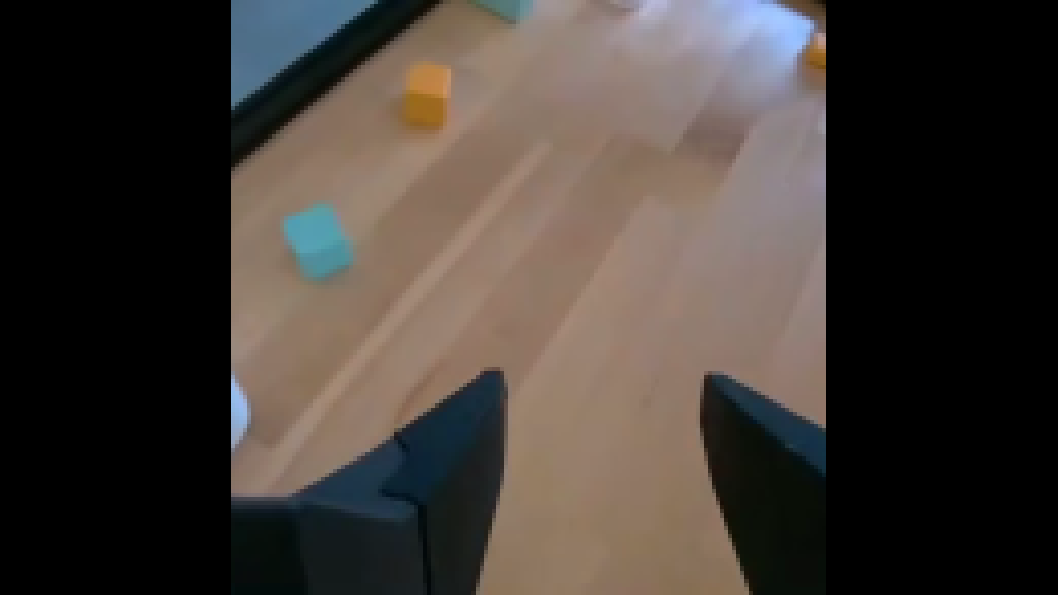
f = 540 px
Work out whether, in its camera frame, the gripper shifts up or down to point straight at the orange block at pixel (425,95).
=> up
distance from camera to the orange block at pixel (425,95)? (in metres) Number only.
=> 0.385
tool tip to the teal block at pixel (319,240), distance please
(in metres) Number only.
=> 0.263
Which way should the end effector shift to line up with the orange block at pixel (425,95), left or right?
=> left
